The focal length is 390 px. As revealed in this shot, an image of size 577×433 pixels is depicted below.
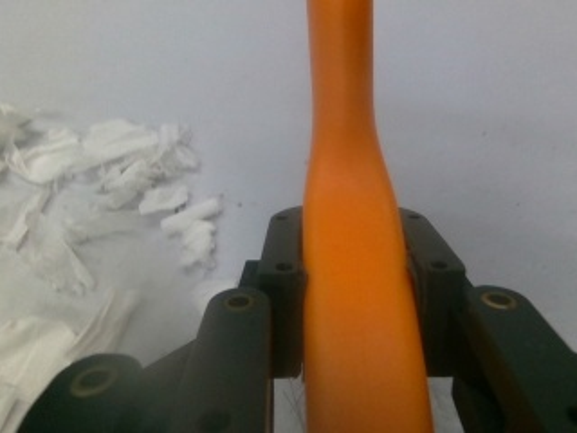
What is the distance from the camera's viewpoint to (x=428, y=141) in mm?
176

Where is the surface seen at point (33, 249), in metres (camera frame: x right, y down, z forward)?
(-0.117, 0.015, 0.186)

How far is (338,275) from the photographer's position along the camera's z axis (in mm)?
78

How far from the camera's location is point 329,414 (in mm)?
64

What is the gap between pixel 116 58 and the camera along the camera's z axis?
0.249 meters

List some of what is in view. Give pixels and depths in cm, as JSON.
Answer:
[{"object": "handle", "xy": [359, 224], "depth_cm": 8.1}]

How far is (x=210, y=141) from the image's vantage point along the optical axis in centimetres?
20.0

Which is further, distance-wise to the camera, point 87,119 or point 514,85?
point 87,119

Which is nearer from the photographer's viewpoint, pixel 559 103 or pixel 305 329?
pixel 305 329

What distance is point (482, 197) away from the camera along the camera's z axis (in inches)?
6.23

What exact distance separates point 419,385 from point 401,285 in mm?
19

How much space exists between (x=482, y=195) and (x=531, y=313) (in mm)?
107

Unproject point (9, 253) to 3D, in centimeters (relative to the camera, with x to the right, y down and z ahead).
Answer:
(-12.9, 1.7, 18.8)

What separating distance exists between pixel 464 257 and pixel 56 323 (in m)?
0.162

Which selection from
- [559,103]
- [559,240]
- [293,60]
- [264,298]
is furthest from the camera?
[293,60]

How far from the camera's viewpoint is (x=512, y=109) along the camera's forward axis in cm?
17.6

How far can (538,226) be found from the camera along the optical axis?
0.148 metres

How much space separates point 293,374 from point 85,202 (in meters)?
0.156
